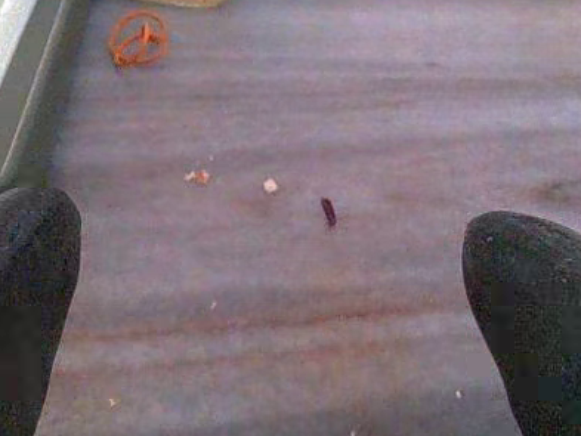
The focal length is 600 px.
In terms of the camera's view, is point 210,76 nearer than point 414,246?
No

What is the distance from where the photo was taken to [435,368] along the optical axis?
4.95 inches

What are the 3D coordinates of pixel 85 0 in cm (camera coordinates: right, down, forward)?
(-7.3, -7.7, 20.3)

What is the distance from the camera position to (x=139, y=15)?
0.22 metres

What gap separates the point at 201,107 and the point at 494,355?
0.12 m

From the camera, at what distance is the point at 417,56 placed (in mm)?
235

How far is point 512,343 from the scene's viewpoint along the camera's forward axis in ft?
0.30

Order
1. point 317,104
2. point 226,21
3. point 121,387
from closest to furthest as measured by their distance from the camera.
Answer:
point 121,387, point 317,104, point 226,21

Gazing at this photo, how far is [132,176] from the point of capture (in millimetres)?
151

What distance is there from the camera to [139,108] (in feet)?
0.57

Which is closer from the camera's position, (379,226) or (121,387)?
(121,387)

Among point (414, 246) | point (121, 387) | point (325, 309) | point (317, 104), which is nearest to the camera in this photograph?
point (121, 387)

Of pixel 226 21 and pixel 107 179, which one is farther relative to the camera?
pixel 226 21

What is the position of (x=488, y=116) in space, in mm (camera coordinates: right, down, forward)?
(67, -35, 208)

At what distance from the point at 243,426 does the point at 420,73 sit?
0.16 m

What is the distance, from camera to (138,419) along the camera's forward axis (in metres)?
0.10

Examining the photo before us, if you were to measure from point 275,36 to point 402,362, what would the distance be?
0.478 feet

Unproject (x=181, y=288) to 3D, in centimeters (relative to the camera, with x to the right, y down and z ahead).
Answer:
(-2.3, 1.5, 12.7)

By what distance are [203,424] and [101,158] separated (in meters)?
0.08

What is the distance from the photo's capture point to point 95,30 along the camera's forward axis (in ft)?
0.68

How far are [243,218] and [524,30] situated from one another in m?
0.19

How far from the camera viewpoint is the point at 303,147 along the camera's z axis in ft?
0.57
